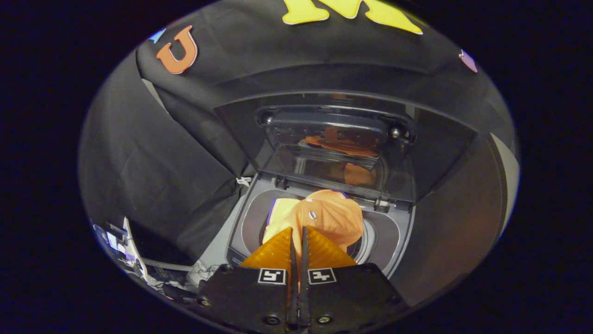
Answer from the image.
Distance of the spot at <377, 158> from the lens? Measure in inches.
Approx. 6.6 inches

Distance from the spot at <398, 238> to the spot at <220, 136>? Measure in inches.
Approx. 39.8 inches

From where this photo was taken, how far away is the spot at <377, 202>? Measure in inches.
Approx. 9.4 inches

Guess how far the spot at <294, 129> is from the lens. Measure in inches.
Approx. 6.9 inches

Can you tell how far the spot at <220, 136> is from the camera? Measure in inches.
Approx. 32.9 inches

I need to know: is the spot at <398, 238> nearer the camera than the spot at <277, 61> is? Answer yes or no.
Yes

